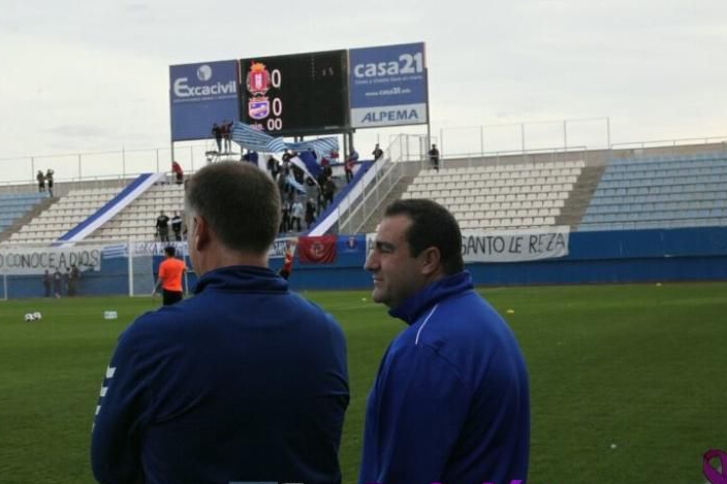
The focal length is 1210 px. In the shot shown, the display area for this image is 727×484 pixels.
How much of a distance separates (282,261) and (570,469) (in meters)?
39.2

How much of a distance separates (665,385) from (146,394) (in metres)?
10.4

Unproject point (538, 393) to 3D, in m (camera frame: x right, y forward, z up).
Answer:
(1.75, 12.18, -1.52)

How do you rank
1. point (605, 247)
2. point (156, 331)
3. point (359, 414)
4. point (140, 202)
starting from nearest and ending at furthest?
point (156, 331)
point (359, 414)
point (605, 247)
point (140, 202)

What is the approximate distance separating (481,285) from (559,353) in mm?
28061

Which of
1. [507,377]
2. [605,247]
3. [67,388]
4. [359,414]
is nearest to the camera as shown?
[507,377]

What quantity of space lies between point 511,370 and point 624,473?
16.1ft

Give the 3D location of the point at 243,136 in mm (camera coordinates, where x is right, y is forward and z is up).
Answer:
(-4945, 49889, 4330)

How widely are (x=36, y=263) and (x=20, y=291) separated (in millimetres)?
1347

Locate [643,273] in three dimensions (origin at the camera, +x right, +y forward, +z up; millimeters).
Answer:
(9807, 42434, -1119)

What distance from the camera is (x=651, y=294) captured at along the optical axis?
32.6 m

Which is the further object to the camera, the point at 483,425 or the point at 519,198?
the point at 519,198

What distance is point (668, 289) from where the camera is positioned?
35815mm

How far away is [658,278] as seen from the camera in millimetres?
42308

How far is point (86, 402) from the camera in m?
12.4

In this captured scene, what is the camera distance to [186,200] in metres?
2.97

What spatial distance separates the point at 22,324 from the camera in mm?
27248

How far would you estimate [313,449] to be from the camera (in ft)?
9.79

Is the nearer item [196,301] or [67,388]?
[196,301]

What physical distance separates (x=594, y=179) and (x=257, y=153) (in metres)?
14.0

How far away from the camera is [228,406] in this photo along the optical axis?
2801 millimetres

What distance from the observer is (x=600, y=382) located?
511 inches

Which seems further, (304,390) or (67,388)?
(67,388)
